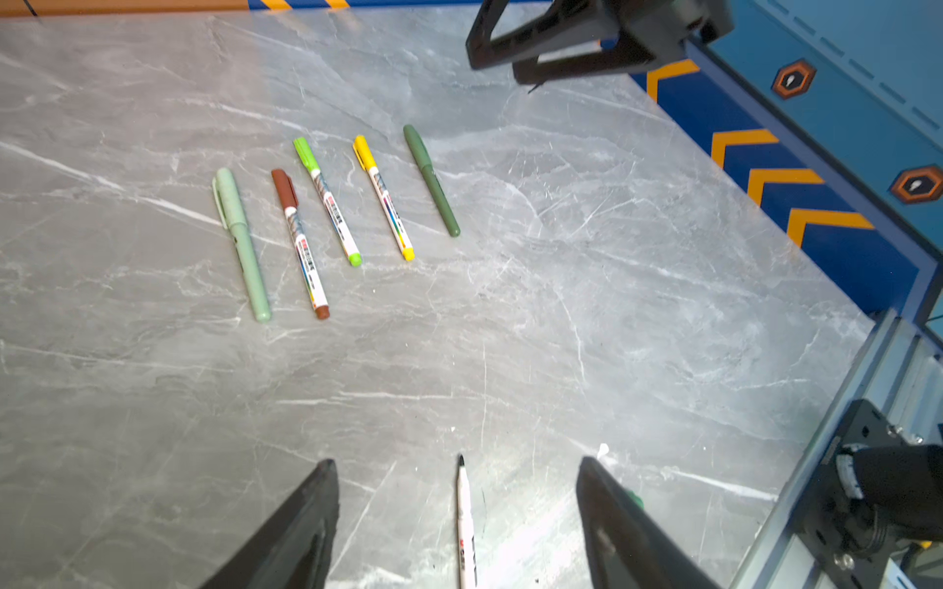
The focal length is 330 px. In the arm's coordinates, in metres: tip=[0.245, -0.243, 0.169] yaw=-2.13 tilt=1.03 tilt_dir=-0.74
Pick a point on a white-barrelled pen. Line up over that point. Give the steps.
White-barrelled pen: at (463, 489)
Going straight down, the gripper lands at: (400, 488)
Gap right in the image ≈ 0.043 m
Gap up in the image ≈ 0.000 m
Image right, in the arm's axes = (cos(yaw), sin(yaw)) = (cos(-2.13), sin(-2.13)) = (-0.531, -0.848)
Image up, in the arm's axes = (-sin(yaw), cos(yaw)) = (0.848, -0.531)
Move = gap right × image right + gap up × image up = 0.043 × (-0.531, -0.848) + 0.000 × (0.848, -0.531) = (-0.023, -0.036) m
Target = tip + move = (0.245, -0.243) + (-0.023, -0.036) = (0.222, -0.279) m
Length of the move = √((-0.023)² + (-0.036)²) = 0.043 m
Lined up to begin with (within 0.02 m)? 0.043 ≥ 0.02, so no
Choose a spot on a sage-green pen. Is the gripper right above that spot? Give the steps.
Sage-green pen: at (224, 182)
Going straight down, the gripper lands at: (400, 488)
Gap right in the image ≈ -0.166 m
Gap up in the image ≈ 0.209 m
Image right, in the arm's axes = (cos(yaw), sin(yaw)) = (cos(-2.13), sin(-2.13)) = (-0.531, -0.848)
Image up, in the arm's axes = (-sin(yaw), cos(yaw)) = (0.848, -0.531)
Move = gap right × image right + gap up × image up = -0.166 × (-0.531, -0.848) + 0.209 × (0.848, -0.531) = (0.265, 0.030) m
Target = tip + move = (0.245, -0.243) + (0.265, 0.030) = (0.510, -0.213) m
Length of the move = √(0.265² + 0.030²) = 0.267 m
Lined up (within 0.02 m)? 0.267 ≥ 0.02, so no
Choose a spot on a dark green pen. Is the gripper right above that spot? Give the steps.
Dark green pen: at (414, 140)
Going straight down, the gripper lands at: (400, 488)
Gap right in the image ≈ -0.014 m (as if seen from straight overhead; perspective puts the point's pixel right of the landing spot)
Gap up in the image ≈ 0.305 m
Image right, in the arm's axes = (cos(yaw), sin(yaw)) = (cos(-2.13), sin(-2.13)) = (-0.531, -0.848)
Image up, in the arm's axes = (-sin(yaw), cos(yaw)) = (0.848, -0.531)
Move = gap right × image right + gap up × image up = -0.014 × (-0.531, -0.848) + 0.305 × (0.848, -0.531) = (0.266, -0.150) m
Target = tip + move = (0.245, -0.243) + (0.266, -0.150) = (0.511, -0.393) m
Length of the move = √(0.266² + (-0.150)²) = 0.305 m
Lined up (within 0.02 m)? 0.305 ≥ 0.02, so no
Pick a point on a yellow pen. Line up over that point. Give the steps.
Yellow pen: at (361, 148)
Going straight down, the gripper lands at: (400, 488)
Gap right in the image ≈ -0.065 m
Gap up in the image ≈ 0.279 m
Image right, in the arm's axes = (cos(yaw), sin(yaw)) = (cos(-2.13), sin(-2.13)) = (-0.531, -0.848)
Image up, in the arm's axes = (-sin(yaw), cos(yaw)) = (0.848, -0.531)
Move = gap right × image right + gap up × image up = -0.065 × (-0.531, -0.848) + 0.279 × (0.848, -0.531) = (0.271, -0.093) m
Target = tip + move = (0.245, -0.243) + (0.271, -0.093) = (0.516, -0.336) m
Length of the move = √(0.271² + (-0.093)²) = 0.287 m
Lined up to begin with (within 0.02 m)? 0.287 ≥ 0.02, so no
